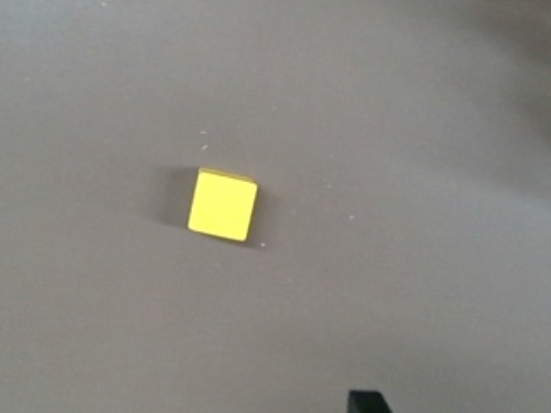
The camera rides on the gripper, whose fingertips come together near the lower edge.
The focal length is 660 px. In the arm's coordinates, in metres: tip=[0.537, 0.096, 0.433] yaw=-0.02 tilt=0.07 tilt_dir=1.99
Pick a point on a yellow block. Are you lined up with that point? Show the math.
Yellow block: at (223, 204)
Spot straight below the gripper: (201, 212)
Error right in the picture ~ 0.019 m
Error up in the picture ~ 0.006 m
Picture right, in the arm's axes = (cos(yaw), sin(yaw)) = (cos(-0.02), sin(-0.02)) = (1.000, -0.020)
Picture up, in the arm's axes = (-sin(yaw), cos(yaw)) = (0.020, 1.000)
Move = error right * picture right + error up * picture up = 0.019 * (1.000, -0.020) + 0.006 * (0.020, 1.000) = (0.019, 0.006) m
Goal = tip + move = (0.537, 0.096) + (0.019, 0.006) = (0.556, 0.102) m
Length of the move = sqrt(0.019**2 + 0.006**2) = 0.01992 m
Lined up (within 0.02 m)? 0.01992 < 0.02, so yes
